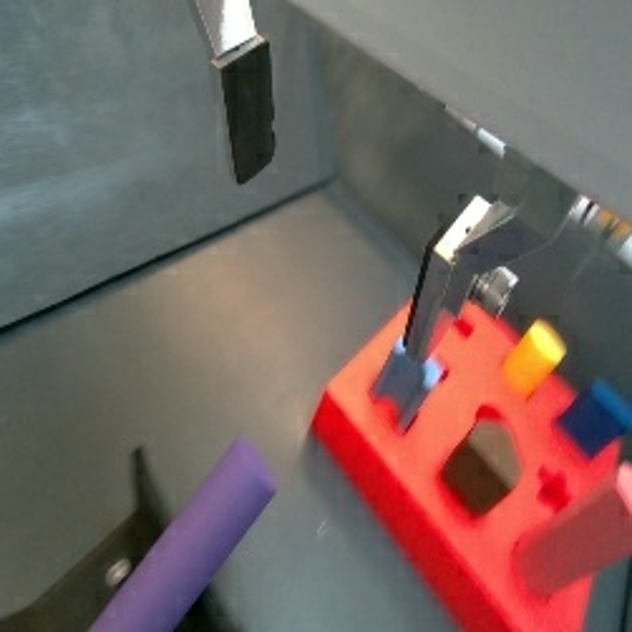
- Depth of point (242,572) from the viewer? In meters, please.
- 0.290 m.
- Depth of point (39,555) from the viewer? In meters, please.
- 0.257 m.
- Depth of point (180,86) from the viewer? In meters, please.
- 0.435 m.
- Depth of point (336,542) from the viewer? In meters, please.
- 0.323 m.
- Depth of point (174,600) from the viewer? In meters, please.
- 0.200 m.
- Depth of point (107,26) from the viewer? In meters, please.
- 0.385 m.
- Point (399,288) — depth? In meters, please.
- 0.518 m.
